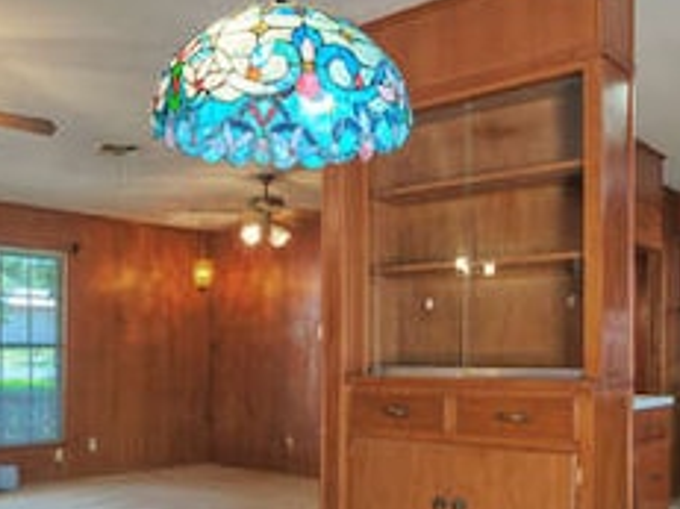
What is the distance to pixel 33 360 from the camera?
7.32 meters

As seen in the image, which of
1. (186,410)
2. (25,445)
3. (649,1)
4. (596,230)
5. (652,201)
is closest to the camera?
(596,230)

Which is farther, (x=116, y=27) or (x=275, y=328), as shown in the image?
(x=275, y=328)

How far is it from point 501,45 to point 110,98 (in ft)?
7.37

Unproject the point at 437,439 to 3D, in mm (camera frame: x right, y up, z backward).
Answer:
(357, -714, -3056)

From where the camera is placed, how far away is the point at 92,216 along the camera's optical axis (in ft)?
25.8

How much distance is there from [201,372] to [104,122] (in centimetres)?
436

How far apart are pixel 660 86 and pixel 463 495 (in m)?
2.50

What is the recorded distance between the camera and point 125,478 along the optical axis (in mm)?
7472

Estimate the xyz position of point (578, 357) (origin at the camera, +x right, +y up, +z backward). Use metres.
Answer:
(0.87, -0.40, -3.09)

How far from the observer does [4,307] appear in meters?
7.14

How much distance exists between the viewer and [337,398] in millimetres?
3390

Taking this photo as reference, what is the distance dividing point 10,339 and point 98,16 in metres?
4.58

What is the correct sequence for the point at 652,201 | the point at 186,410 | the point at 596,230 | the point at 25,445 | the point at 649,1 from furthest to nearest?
the point at 186,410 > the point at 25,445 > the point at 652,201 > the point at 649,1 > the point at 596,230

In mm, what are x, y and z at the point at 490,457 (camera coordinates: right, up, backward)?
(530, -742, -2913)

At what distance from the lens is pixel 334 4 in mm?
3312

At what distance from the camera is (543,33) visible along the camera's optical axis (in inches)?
120

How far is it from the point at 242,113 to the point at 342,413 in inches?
83.0

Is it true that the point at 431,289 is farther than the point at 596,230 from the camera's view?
Yes

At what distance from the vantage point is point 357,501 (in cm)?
324

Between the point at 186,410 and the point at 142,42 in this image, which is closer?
the point at 142,42

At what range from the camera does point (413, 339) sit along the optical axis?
353 cm

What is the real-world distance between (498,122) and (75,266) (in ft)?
17.8
